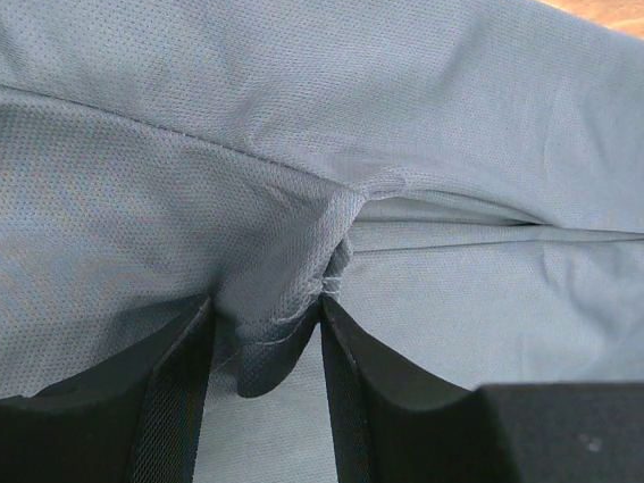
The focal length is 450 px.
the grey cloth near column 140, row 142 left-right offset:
0.036 meters to the left.
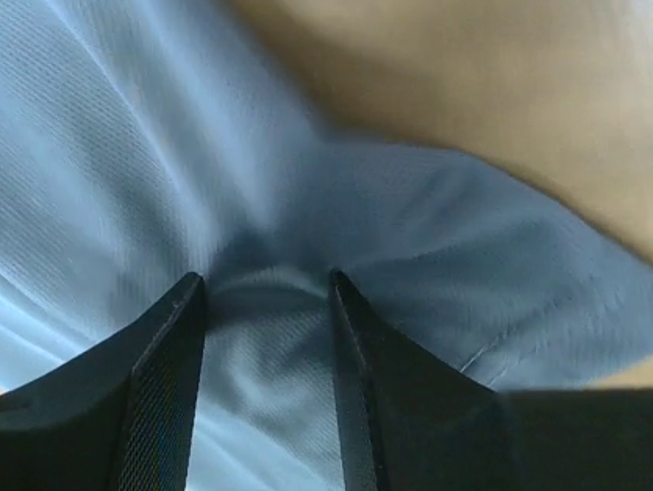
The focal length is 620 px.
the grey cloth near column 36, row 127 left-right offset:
0.056 meters to the left.
